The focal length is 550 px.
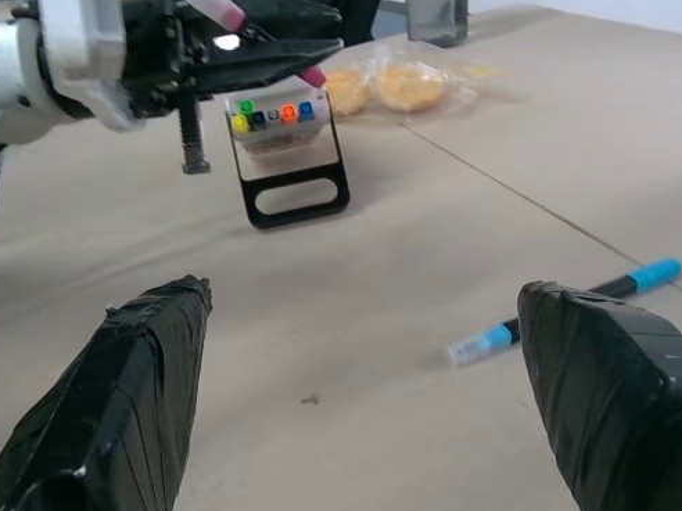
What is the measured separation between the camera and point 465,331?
0.928 feet

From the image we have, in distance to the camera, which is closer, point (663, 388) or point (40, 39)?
point (663, 388)

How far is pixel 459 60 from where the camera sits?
0.648 meters

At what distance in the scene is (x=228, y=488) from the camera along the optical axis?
0.223 meters

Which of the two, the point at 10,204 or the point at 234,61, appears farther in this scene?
the point at 10,204

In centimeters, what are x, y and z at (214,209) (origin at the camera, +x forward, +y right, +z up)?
(42.5, -9.9, 3.6)

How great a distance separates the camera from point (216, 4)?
0.252 m

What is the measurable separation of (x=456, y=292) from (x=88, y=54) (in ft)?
0.714

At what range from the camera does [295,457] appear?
234 mm

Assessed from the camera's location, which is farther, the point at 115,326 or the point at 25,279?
the point at 25,279

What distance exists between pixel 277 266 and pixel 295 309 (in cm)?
4.7

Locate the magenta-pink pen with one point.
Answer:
[234, 15]

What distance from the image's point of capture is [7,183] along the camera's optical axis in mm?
517

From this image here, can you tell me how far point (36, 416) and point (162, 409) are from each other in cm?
1.7

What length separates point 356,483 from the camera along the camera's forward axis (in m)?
0.221

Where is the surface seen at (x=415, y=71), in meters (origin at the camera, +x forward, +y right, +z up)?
(0.506, 0.068, 0.169)

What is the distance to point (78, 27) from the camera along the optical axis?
21.1 centimetres

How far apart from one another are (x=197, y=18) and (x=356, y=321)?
0.573 ft
